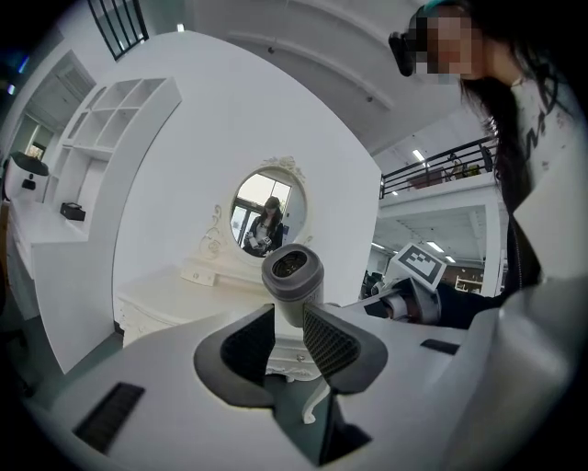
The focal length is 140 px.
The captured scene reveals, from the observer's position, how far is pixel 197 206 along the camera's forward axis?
68.0 cm

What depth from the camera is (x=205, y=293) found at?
512 millimetres

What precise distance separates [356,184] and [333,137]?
0.421 meters

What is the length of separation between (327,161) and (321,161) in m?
0.057

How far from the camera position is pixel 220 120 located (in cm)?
71.0

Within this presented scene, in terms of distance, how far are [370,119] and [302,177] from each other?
160.26 inches

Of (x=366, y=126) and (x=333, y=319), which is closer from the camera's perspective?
(x=333, y=319)

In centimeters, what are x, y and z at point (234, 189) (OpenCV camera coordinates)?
(-32.4, -25.5, 72.7)

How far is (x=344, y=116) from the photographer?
3.088 m

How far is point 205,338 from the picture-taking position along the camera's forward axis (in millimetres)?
55

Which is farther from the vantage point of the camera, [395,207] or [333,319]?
[395,207]

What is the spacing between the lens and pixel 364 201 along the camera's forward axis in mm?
1031

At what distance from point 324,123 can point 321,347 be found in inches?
51.44

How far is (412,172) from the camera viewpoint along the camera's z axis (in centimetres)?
249.3

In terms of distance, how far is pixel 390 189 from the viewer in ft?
10.871

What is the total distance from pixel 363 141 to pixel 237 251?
16.214 feet

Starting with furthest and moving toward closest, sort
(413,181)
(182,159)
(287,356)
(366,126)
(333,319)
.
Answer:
(366,126) > (413,181) > (182,159) > (287,356) > (333,319)

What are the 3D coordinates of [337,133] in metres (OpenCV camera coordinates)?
(0.372, -0.828, 0.966)

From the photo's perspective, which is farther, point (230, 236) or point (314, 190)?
point (314, 190)

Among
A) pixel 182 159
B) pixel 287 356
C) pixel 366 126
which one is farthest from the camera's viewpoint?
pixel 366 126

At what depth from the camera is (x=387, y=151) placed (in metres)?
3.809

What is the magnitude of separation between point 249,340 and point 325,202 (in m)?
0.898

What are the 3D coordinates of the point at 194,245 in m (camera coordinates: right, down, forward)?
(-0.541, 0.059, 0.672)
